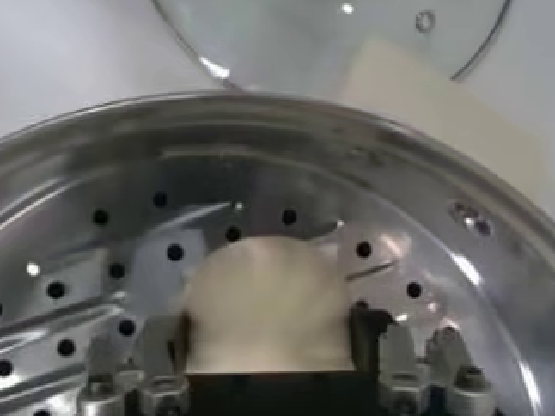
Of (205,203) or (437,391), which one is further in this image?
(205,203)

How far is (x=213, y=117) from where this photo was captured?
0.198 meters

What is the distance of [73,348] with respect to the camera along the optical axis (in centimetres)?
22.7

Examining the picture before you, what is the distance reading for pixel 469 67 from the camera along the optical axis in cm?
42.1

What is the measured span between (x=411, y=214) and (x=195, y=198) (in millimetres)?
89

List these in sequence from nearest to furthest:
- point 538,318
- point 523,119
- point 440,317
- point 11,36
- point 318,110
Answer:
1. point 318,110
2. point 538,318
3. point 440,317
4. point 11,36
5. point 523,119

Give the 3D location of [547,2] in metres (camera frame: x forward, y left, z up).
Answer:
(0.437, -0.206, 0.157)

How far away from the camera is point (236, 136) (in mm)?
214

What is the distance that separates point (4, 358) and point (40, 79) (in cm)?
21.2

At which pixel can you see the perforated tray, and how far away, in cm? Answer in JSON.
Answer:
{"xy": [47, 327], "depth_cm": 22.3}

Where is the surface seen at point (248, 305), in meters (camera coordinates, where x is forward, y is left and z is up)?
(0.218, 0.012, -0.037)

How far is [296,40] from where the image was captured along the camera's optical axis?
0.396 m

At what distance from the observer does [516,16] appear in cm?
43.1

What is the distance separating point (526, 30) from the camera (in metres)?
0.432

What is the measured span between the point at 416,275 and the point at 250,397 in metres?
0.115

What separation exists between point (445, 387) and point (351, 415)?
0.029 meters

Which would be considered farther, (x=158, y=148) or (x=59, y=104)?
(x=59, y=104)

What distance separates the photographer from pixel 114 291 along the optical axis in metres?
0.230
